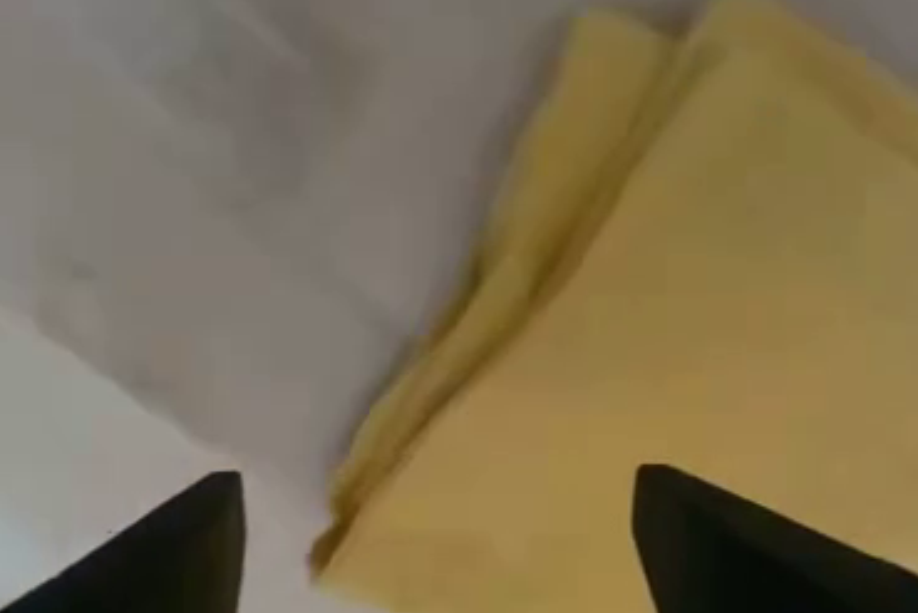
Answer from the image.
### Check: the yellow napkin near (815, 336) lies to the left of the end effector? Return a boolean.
false

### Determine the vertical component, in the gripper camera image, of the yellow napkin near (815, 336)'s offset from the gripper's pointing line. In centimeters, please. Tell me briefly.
Should be 1.4 cm up.

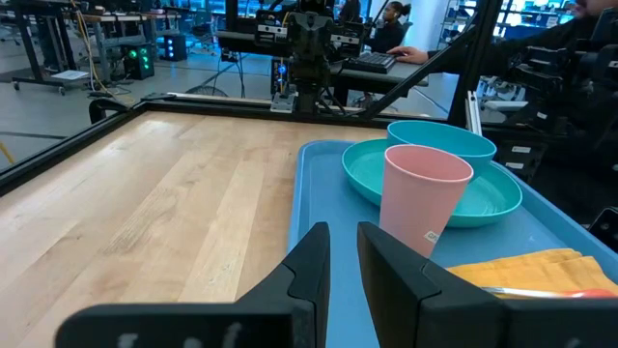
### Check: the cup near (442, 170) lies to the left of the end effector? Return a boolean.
false

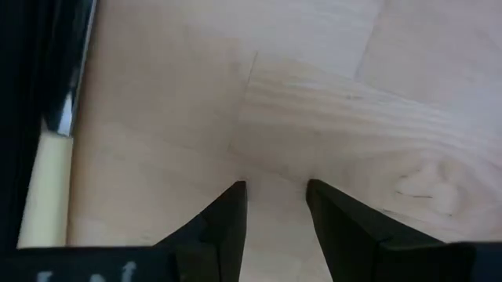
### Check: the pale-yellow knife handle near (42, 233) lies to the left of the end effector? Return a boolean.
true

